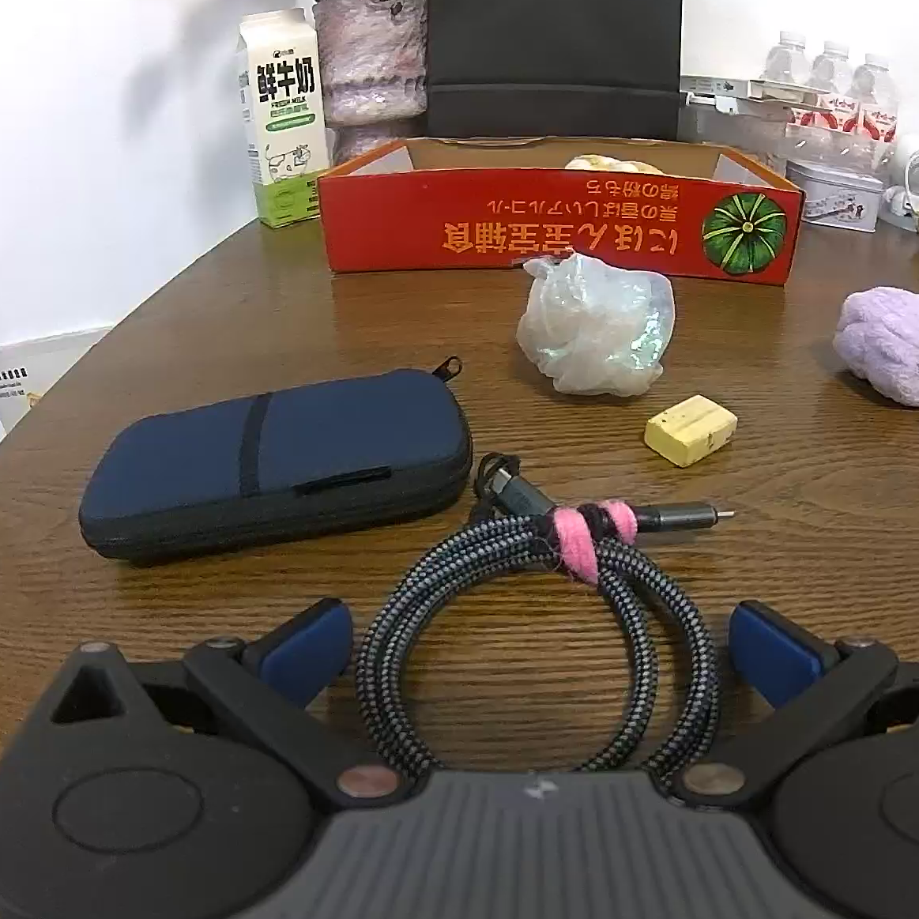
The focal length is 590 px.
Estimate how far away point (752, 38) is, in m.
0.543
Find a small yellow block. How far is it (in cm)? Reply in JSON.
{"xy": [688, 431], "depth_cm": 21.1}
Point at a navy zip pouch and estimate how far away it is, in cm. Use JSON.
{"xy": [355, 453], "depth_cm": 17.5}
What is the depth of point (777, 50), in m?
0.539
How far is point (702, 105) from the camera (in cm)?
50.2
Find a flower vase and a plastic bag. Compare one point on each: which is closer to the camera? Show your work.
Flower vase: pixel (372, 35), depth ≈ 44.5 cm
Plastic bag: pixel (596, 324), depth ≈ 21.2 cm
Comparison: 21.2 < 44.5
Closer: plastic bag
